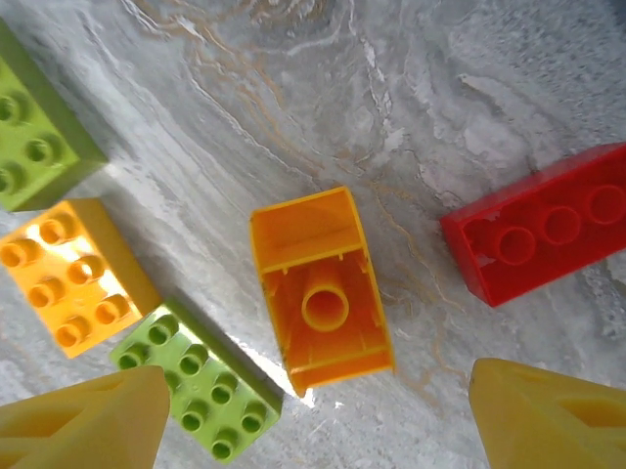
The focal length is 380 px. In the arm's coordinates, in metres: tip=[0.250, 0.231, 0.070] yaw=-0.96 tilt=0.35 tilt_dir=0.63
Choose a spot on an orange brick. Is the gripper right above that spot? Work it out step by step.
Orange brick: pixel (321, 292)
Going straight down, the gripper lands at: (318, 351)
Gap right in the picture ≈ 0.001 m
Gap up in the picture ≈ 0.017 m
Picture right, in the arm's axes = (cos(yaw), sin(yaw)) = (cos(-0.96), sin(-0.96)) = (0.574, -0.819)
Picture up, in the arm's axes = (-sin(yaw), cos(yaw)) = (0.819, 0.574)
Move = gap right × picture right + gap up × picture up = 0.001 × (0.574, -0.819) + 0.017 × (0.819, 0.574) = (0.014, 0.009) m
New position = tip + move = (0.250, 0.231) + (0.014, 0.009) = (0.264, 0.240) m
Distance to move = √(0.014² + 0.009²) = 0.017 m
Lined up (within 0.02 m)? 0.017 < 0.02, so yes
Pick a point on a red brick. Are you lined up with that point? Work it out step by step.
Red brick: pixel (543, 234)
Going straight down, the gripper lands at: (318, 351)
Gap right in the picture ≈ 0.075 m
Gap up in the picture ≈ 0.032 m
Picture right, in the arm's axes = (cos(yaw), sin(yaw)) = (cos(-0.96), sin(-0.96)) = (0.574, -0.819)
Picture up, in the arm's axes = (-sin(yaw), cos(yaw)) = (0.819, 0.574)
Move = gap right × picture right + gap up × picture up = 0.075 × (0.574, -0.819) + 0.032 × (0.819, 0.574) = (0.069, -0.043) m
New position = tip + move = (0.250, 0.231) + (0.069, -0.043) = (0.319, 0.188) m
Distance to move = √(0.069² + (-0.043)²) = 0.081 m
Lined up (within 0.02 m)? 0.081 ≥ 0.02, so no
